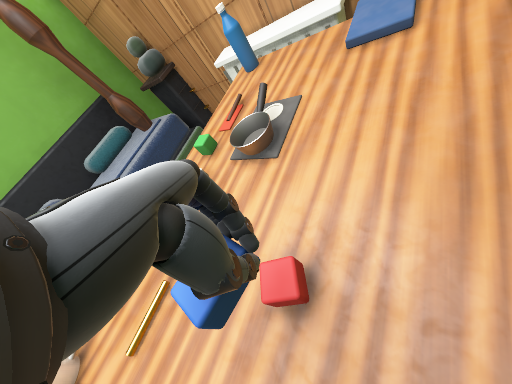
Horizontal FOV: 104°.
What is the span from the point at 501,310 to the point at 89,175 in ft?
8.928

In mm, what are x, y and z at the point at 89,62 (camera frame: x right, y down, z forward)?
(-1756, -1366, 2116)

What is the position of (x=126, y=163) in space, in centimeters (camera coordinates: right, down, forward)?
(-114.6, -25.2, 177.6)

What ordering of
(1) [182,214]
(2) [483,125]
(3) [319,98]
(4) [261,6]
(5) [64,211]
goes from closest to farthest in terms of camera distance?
(5) [64,211] < (1) [182,214] < (2) [483,125] < (3) [319,98] < (4) [261,6]

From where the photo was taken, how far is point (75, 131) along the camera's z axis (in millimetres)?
1960

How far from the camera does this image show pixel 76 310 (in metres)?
0.048

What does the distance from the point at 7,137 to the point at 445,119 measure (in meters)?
2.834

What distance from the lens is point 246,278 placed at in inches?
5.29

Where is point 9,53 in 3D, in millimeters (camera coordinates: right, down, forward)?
(-2091, -1175, 1702)

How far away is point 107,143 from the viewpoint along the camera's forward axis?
1977 millimetres

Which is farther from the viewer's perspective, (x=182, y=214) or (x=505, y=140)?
(x=505, y=140)

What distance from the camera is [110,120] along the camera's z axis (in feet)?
7.145

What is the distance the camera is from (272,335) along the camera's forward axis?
29.1 centimetres

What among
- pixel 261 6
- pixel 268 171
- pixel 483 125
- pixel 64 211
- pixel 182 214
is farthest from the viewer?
pixel 261 6

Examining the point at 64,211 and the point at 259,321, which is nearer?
the point at 64,211

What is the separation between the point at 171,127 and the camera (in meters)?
1.927

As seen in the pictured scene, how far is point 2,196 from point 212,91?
2030mm

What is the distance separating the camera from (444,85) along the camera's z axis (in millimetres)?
359

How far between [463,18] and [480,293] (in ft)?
1.783

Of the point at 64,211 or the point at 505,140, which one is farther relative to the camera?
the point at 505,140

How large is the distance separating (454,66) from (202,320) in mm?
564

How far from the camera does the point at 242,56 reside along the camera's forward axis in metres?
0.791

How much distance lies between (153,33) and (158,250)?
2.121 metres
